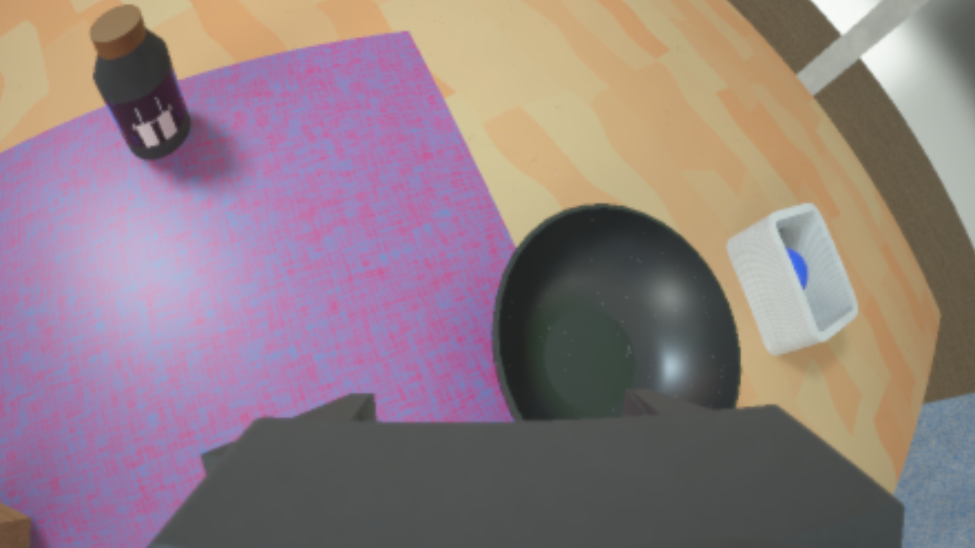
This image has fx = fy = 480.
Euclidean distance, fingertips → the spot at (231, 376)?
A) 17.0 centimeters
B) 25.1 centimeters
A) 17.0 centimeters
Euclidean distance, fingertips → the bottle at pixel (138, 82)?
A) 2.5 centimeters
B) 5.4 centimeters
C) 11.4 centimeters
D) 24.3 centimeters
D) 24.3 centimeters
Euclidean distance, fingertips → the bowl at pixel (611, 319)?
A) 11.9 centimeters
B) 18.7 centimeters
B) 18.7 centimeters
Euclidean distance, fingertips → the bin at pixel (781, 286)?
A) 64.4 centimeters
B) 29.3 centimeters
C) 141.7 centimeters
B) 29.3 centimeters
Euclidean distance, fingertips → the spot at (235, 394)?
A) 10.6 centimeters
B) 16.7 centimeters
B) 16.7 centimeters
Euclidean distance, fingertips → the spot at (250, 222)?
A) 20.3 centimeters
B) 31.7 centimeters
A) 20.3 centimeters
